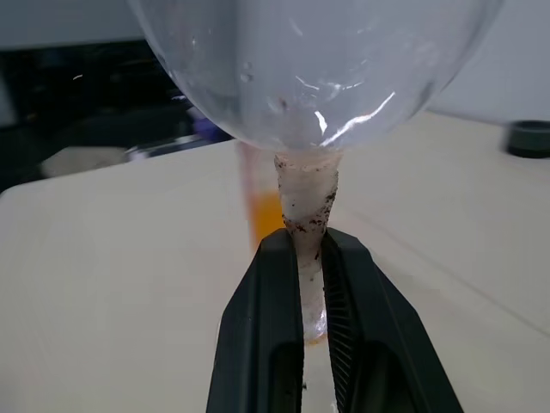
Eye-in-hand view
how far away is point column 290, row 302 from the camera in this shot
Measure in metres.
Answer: 0.064
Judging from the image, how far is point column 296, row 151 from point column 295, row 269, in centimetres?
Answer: 2.8
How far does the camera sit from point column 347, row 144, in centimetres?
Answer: 8.2
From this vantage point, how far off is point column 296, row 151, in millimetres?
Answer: 80
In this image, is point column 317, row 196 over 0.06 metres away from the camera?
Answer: yes
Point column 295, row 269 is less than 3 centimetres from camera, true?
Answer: no
